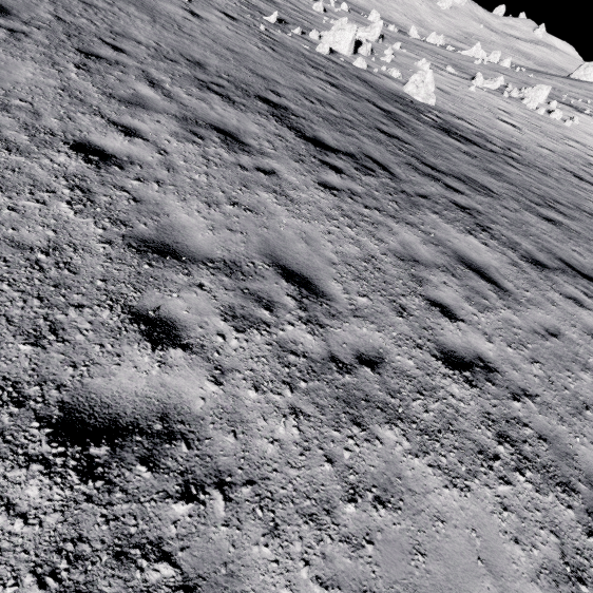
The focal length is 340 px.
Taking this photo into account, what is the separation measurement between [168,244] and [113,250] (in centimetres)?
61

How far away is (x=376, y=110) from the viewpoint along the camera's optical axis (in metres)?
13.0

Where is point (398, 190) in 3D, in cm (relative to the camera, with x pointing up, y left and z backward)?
(247, -236, -804)

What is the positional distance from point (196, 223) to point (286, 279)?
4.68ft

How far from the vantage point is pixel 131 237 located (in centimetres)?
389

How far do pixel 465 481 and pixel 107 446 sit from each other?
3201mm

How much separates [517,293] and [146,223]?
6.54 metres

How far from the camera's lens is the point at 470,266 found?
6.60 metres

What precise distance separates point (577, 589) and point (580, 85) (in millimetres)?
54408

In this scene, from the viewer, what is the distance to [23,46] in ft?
20.7

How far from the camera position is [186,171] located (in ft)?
17.4

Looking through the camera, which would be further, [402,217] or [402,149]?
[402,149]

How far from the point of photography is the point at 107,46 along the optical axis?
7783mm

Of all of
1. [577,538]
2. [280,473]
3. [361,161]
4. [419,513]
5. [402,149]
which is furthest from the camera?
[402,149]

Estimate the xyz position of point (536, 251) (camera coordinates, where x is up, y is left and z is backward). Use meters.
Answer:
(1.09, -5.88, -8.50)

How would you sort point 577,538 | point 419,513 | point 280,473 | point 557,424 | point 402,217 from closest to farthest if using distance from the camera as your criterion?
point 280,473 < point 419,513 < point 577,538 < point 557,424 < point 402,217

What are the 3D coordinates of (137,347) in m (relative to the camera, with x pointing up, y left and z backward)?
(-0.46, 1.43, -2.98)

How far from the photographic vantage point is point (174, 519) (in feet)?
7.28

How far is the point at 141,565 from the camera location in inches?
78.9

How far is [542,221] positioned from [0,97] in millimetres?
13091

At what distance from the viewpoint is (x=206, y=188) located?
5.18m

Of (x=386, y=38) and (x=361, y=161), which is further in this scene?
(x=386, y=38)
